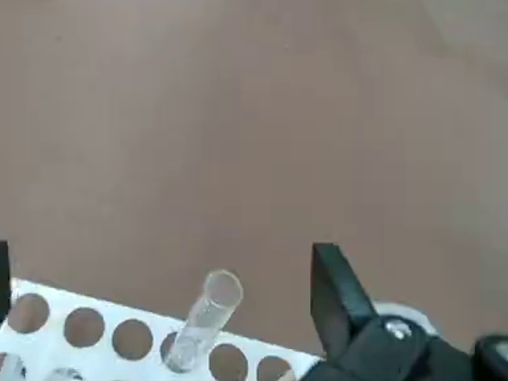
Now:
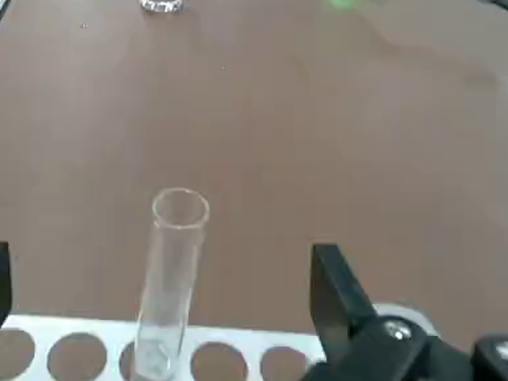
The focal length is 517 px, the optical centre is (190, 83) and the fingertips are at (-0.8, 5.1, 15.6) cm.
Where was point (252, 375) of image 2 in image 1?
[250, 375]
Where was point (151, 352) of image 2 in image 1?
[189, 346]
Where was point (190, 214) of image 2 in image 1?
[230, 297]
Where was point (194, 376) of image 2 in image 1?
[210, 367]
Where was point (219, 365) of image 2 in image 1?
[229, 361]
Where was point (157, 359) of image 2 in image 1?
[191, 351]
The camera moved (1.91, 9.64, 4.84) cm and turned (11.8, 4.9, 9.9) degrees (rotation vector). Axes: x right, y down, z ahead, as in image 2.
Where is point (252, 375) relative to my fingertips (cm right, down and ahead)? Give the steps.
Match in image 1: (250, 375)
Lens distortion: small
Corrected for the turn = (250, 375) rotated by (-11.8, -4.9, -9.9) degrees = (278, 517)
Parallax in y = 517 − 375 = 142 px
Pixels from centre = 517 − 83 = 434 px
Depth = (focal length × move down − pixels from centre × move ahead) / parallax = (517 × 9.64 − 434 × 4.84) / 142 = (4983.88 − 2100.56) / 142 = 2883.32 / 142 = 20.3 cm
Right of the camera = (x − centre x) × depth / focal length = (252 − 190) × 20.3 / 517 = 2.4 cm
Down from the camera = (y − centre y) × depth / focal length = (375 − 83) × 20.3 / 517 = 11.5 cm
From the fingertips = (right, down, depth) − fingertips = (2.4, 11.5, 20.3) − (-0.8, 5.1, 15.6) = (3.2, 6.4, 4.7) cm
Between the fingers? no
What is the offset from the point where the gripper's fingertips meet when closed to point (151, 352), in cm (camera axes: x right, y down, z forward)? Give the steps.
Match in image 1: (189, 346)
Lens distortion: small
Corrected for the turn = (189, 346) rotated by (-11.8, -4.9, -9.9) degrees = (203, 497)
Parallax in y = 497 − 352 = 145 px
Pixels from centre = 497 − 83 = 414 px
Depth = (focal length × move down − pixels from centre × move ahead) / parallax = (517 × 9.64 − 414 × 4.84) / 145 = (4983.88 − 2003.76) / 145 = 2980.12 / 145 = 20.6 cm
Right of the camera = (x − centre x) × depth / focal length = (151 − 190) × 20.6 / 517 = -1.6 cm
Down from the camera = (y − centre y) × depth / focal length = (352 − 83) × 20.6 / 517 = 10.7 cm
From the fingertips = (right, down, depth) − fingertips = (-1.6, 10.7, 20.6) − (-0.8, 5.1, 15.6) = (-0.8, 5.6, 5.0) cm
Between the fingers? no
